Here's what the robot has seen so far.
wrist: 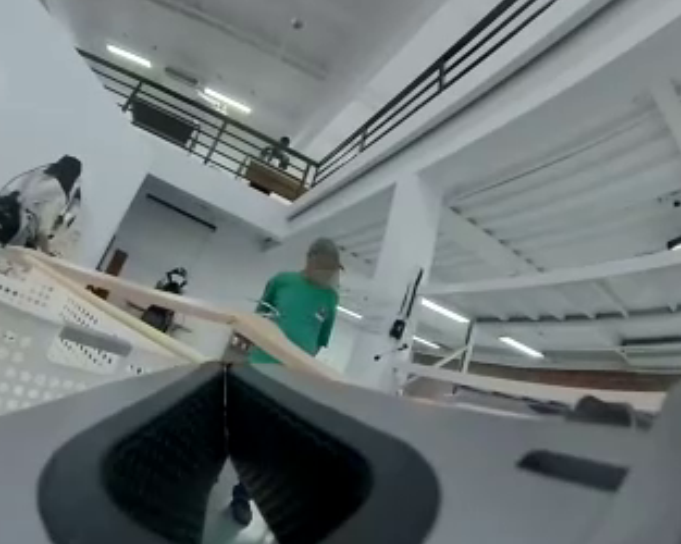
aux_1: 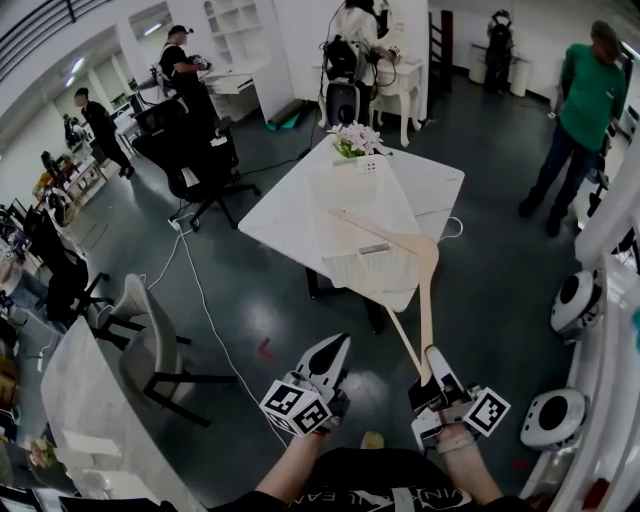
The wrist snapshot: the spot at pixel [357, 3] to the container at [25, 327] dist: 19 feet.
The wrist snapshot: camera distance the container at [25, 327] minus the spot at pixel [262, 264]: -17 feet.
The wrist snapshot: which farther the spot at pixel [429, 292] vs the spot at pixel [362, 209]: The spot at pixel [362, 209].
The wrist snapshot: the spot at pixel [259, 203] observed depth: 14 feet.
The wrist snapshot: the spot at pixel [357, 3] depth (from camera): 14 feet.
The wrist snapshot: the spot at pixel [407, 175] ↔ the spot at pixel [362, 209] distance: 3 feet.
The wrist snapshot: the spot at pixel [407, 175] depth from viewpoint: 8 feet.
